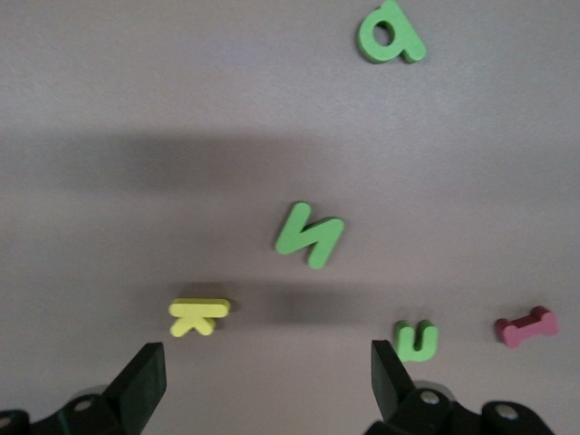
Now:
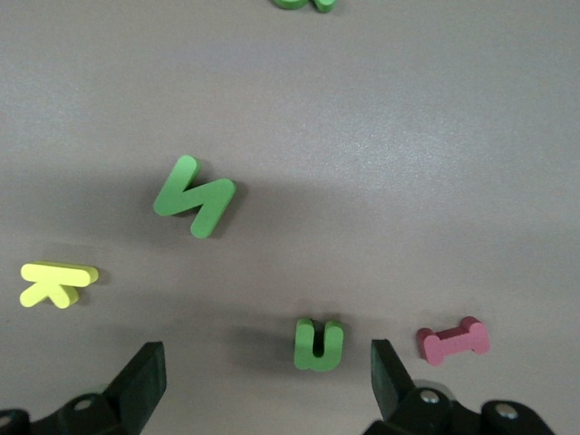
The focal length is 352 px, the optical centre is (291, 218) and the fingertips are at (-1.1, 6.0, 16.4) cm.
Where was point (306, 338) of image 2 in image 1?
[408, 337]
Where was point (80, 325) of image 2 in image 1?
[220, 346]
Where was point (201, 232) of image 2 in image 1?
[317, 264]
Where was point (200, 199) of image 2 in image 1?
[315, 238]
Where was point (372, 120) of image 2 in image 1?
[455, 154]
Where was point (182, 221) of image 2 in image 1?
[298, 255]
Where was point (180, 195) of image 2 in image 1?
[298, 235]
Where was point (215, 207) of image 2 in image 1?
[328, 243]
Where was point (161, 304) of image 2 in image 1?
[285, 324]
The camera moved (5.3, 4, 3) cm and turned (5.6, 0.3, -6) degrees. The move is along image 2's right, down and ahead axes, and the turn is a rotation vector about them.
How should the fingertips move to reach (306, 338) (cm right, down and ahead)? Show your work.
Same point in image 1: (408, 337)
Lens distortion: small
With the camera's turn undone = (408, 337) rotated by (-5.6, -0.3, 6) degrees = (395, 389)
Shift in x = 395 - 306 = 89 px
Pixels from centre = 395 - 291 = 104 px
Depth = (focal length * move right - pixels from centre * move ahead) / shift = (352 * 5.3 - 104 * 3) / 89 = (1865.6 - 312) / 89 = 1553.6 / 89 = 17.5 cm
Right of the camera = (x - centre x) * depth / focal length = (306 - 291) * 17.5 / 352 = 0.7 cm
Down from the camera = (y - centre y) * depth / focal length = (338 - 218) * 17.5 / 352 = 6.0 cm
Offset = (right, down, depth) - fingertips = (0.7, 6.0, 17.5) - (-1.1, 6.0, 16.4) = (1.8, 0.0, 1.1) cm
Between the fingers? maybe
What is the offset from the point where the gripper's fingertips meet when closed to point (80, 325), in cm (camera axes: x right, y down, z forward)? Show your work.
Same point in image 1: (220, 346)
Lens distortion: small
With the camera's turn undone = (220, 346) rotated by (-5.6, -0.3, 6) degrees = (200, 378)
Shift in x = 200 - 80 = 120 px
Pixels from centre = 200 - 291 = -91 px
Depth = (focal length * move right - pixels from centre * move ahead) / shift = (352 * 5.3 - (-91) * 3) / 120 = (1865.6 - (-273)) / 120 = 2138.6 / 120 = 17.8 cm
Right of the camera ~ -10.8 cm
Down from the camera ~ 5.5 cm
Offset = (right, down, depth) - fingertips = (-10.8, 5.5, 17.8) - (-1.1, 6.0, 16.4) = (-9.7, -0.5, 1.4) cm
Between the fingers? no
